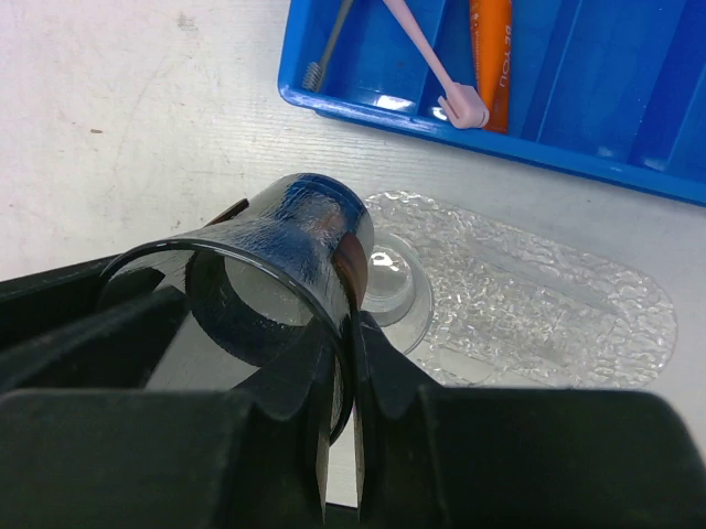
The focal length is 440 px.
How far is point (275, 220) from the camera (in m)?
0.146
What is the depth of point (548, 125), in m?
0.332
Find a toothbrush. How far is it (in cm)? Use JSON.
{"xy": [464, 107], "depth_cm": 25.3}
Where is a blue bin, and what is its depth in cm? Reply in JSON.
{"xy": [609, 85], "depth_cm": 32.0}
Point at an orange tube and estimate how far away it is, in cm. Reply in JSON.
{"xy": [491, 15], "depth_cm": 29.6}
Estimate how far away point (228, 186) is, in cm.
38.7
